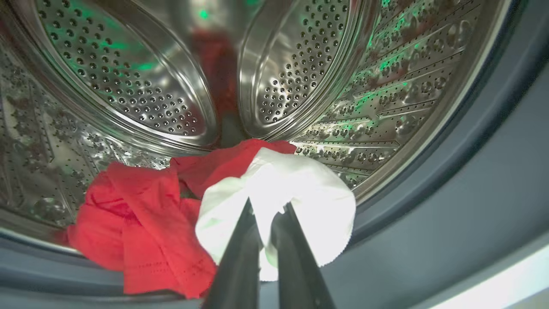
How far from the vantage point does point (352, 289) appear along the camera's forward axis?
153 mm

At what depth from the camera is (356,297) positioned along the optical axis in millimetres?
148

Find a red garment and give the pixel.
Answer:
[142, 223]

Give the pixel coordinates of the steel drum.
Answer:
(128,85)
